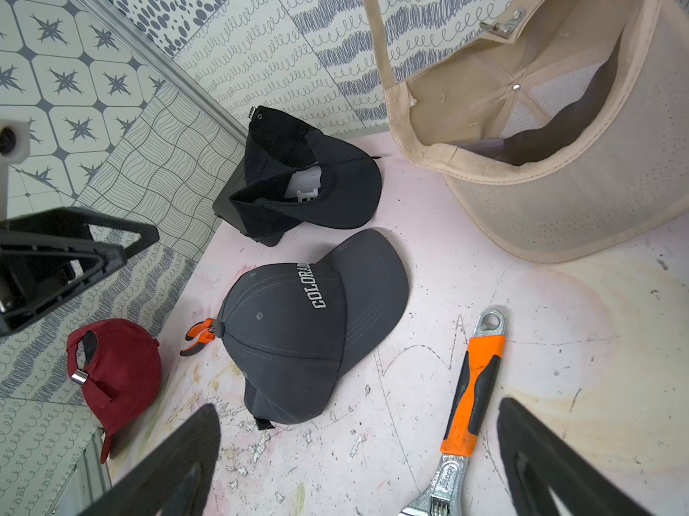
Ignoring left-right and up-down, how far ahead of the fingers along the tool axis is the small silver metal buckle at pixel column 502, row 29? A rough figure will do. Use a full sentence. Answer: The gripper's remaining advance to be level with the small silver metal buckle at pixel column 502, row 29 is 9 in.
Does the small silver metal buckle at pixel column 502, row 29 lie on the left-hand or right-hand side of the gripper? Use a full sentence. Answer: With respect to the fingers, the small silver metal buckle at pixel column 502, row 29 is located on the right.
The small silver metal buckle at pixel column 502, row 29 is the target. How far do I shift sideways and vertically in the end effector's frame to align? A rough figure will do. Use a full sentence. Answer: The alignment correction needed for the small silver metal buckle at pixel column 502, row 29 in gripper coordinates is 5 in right and 5 in up.
